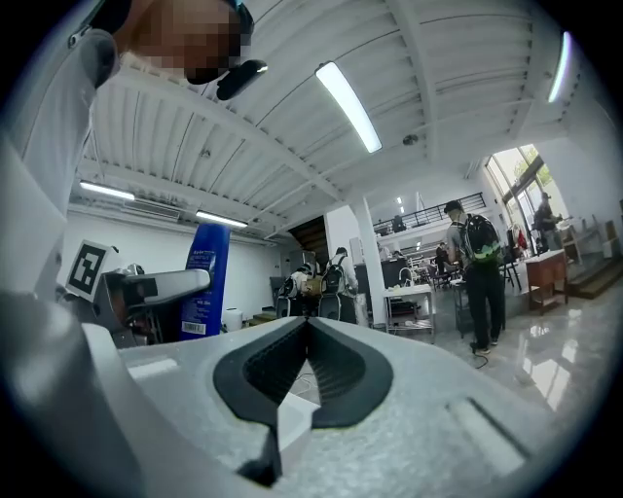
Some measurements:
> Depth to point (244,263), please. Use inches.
172.2in
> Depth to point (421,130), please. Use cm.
145.9cm
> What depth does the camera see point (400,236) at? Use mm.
6395mm
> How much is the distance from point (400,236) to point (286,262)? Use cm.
543.7cm
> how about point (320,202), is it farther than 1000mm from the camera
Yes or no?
Yes
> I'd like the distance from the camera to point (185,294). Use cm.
12.9cm
